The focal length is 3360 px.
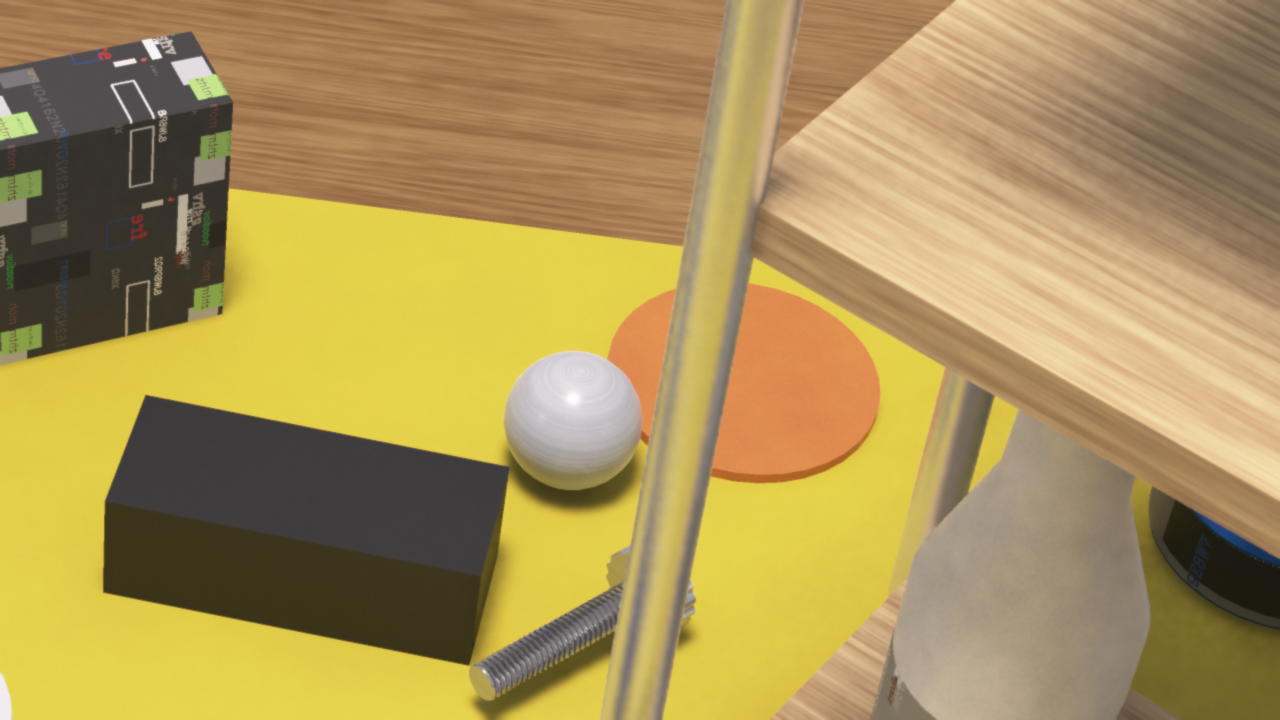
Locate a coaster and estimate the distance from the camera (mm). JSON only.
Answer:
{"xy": [774, 388], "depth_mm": 1082}

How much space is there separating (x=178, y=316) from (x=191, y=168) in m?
0.062

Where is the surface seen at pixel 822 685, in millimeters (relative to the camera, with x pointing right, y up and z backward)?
(53, -95, -979)

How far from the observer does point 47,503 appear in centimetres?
101.2

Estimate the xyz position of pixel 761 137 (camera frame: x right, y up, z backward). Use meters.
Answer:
(0.026, 0.048, -0.719)

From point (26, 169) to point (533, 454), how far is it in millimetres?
174

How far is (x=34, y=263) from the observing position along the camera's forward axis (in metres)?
1.028

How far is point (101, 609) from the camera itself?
0.985 m

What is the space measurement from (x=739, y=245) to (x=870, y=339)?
0.374 m

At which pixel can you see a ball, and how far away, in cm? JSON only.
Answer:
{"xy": [573, 420], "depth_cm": 101.4}

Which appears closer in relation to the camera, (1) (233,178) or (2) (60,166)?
(2) (60,166)

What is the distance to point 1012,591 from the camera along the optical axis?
2.603ft

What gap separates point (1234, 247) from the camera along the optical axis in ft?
2.446

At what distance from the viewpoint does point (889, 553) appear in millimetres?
1041

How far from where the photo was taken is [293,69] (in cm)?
224.8

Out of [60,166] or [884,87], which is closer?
[884,87]

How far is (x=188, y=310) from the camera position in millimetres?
1072

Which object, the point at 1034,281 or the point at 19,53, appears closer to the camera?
the point at 1034,281

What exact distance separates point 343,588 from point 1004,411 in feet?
0.796
